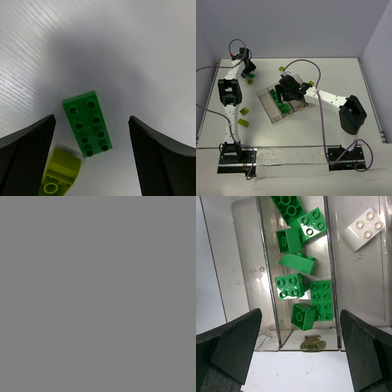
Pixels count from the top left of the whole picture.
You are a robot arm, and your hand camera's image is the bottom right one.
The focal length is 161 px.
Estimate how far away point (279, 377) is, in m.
0.30
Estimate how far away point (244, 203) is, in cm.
25.1
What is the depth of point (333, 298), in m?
0.19
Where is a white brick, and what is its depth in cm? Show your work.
Location: (361, 229)
Opposite edges: (354, 220), (370, 239)
Apparent size = √((370 - 354)² + (239 - 220)²) = 25 px
Physical size ≈ 3.1 cm
Depth = focal length × physical size / apparent size = 161 × 3.1 / 25 = 20.0 cm
